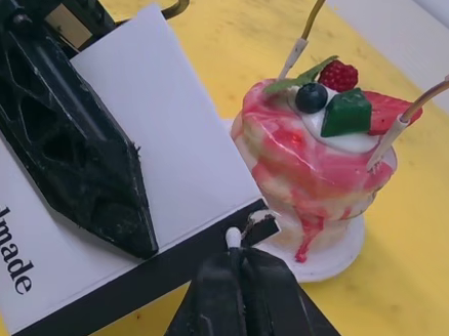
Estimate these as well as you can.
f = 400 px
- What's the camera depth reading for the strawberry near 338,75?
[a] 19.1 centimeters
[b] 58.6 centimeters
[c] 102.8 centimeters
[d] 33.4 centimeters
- [a]
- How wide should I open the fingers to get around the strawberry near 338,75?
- 1.7 centimeters
